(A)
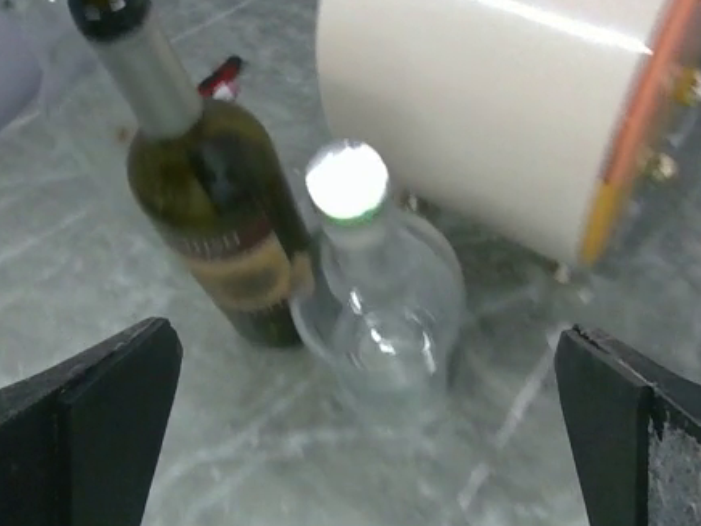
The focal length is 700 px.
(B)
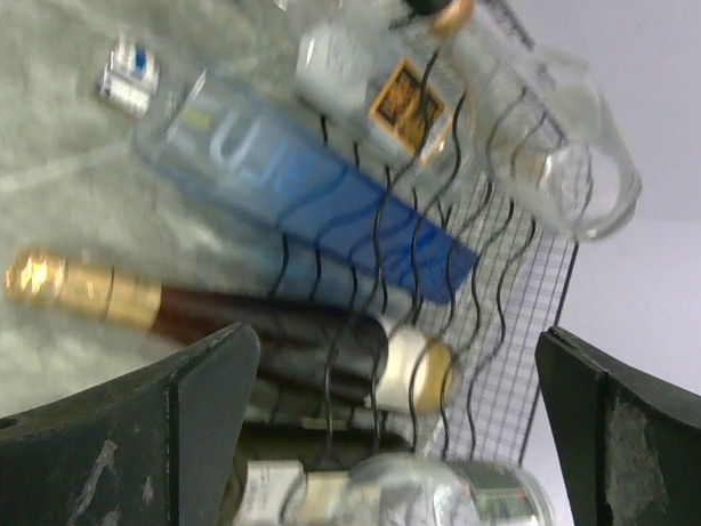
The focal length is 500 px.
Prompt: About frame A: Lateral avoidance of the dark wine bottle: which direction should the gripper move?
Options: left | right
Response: right

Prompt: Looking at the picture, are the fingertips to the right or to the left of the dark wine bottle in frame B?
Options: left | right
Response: right

